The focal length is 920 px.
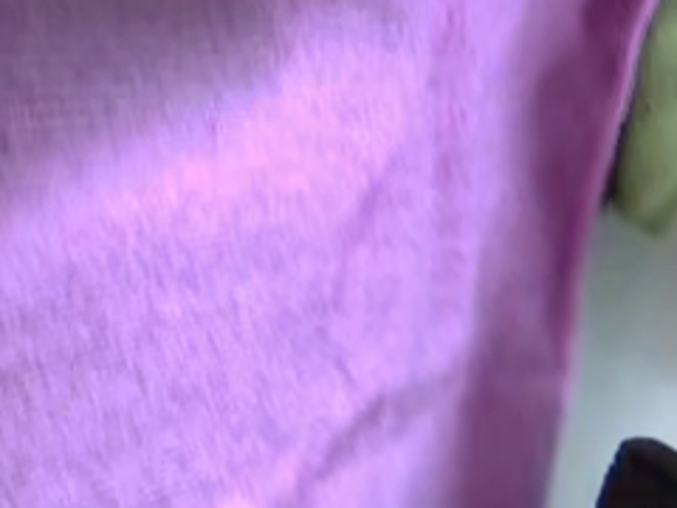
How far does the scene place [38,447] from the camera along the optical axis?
152 millimetres

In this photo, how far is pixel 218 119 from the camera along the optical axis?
6.38 inches

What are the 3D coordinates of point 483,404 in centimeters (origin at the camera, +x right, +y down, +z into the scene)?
(4.7, 5.0, 33.3)

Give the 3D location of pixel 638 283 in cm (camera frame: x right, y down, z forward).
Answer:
(16.8, 1.5, 57.1)

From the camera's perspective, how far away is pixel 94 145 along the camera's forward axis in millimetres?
139

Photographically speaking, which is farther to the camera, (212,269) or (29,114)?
(212,269)

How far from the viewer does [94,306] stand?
15.4 centimetres

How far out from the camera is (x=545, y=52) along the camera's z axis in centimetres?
30.0

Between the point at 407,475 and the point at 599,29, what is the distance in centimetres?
15.8

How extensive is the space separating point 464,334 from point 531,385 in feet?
0.182

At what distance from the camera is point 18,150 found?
0.420 ft

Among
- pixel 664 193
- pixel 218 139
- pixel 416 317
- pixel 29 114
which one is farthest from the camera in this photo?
pixel 664 193

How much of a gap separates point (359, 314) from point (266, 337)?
0.042m

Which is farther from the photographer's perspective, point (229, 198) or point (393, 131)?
point (393, 131)

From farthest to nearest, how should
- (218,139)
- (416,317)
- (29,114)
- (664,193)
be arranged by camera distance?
(664,193), (416,317), (218,139), (29,114)

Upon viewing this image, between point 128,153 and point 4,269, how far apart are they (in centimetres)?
2.8

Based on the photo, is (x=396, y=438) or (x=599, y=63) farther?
(x=599, y=63)

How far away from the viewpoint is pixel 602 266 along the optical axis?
18.80 inches

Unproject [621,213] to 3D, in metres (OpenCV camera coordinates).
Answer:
(0.129, -0.021, 0.460)

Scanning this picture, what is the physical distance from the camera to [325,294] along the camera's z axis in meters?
0.225

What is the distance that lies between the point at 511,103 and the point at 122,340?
17.0cm

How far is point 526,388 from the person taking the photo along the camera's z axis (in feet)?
1.142

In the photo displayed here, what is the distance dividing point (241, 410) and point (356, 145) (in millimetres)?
65
